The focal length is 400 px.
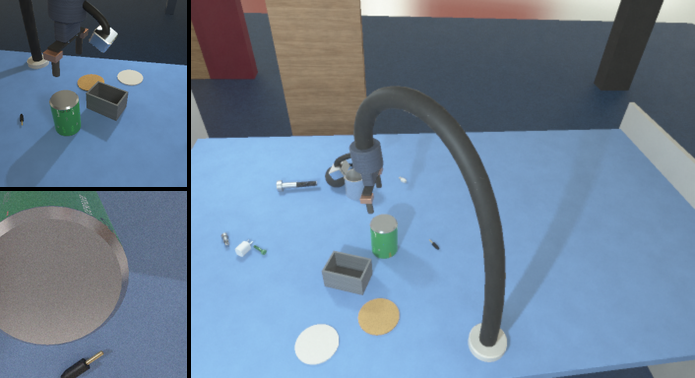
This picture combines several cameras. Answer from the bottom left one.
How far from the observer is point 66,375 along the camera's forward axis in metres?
0.346

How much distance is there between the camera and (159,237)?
0.303 metres

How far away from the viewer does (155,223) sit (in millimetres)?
297

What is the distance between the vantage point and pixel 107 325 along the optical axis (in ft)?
1.102

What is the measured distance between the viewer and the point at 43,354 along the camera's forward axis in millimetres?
343

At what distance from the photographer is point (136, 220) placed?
0.294 metres
